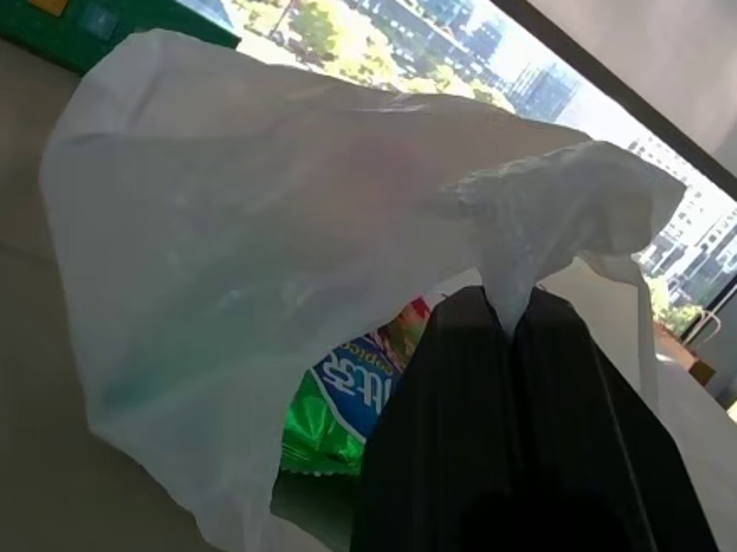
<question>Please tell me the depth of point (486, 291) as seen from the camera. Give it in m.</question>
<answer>0.086 metres.</answer>
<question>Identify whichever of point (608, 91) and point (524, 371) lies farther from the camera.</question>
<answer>Point (608, 91).</answer>
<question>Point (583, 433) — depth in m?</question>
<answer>0.064 metres.</answer>
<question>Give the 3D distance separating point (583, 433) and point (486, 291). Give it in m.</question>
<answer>0.026 metres.</answer>
